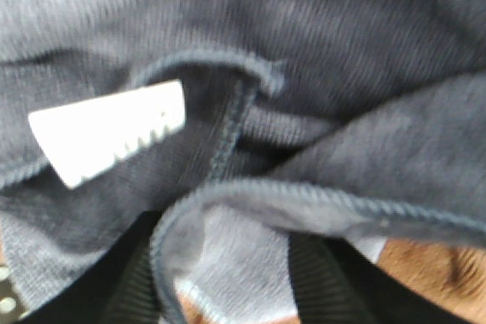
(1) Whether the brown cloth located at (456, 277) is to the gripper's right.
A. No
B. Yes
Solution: B
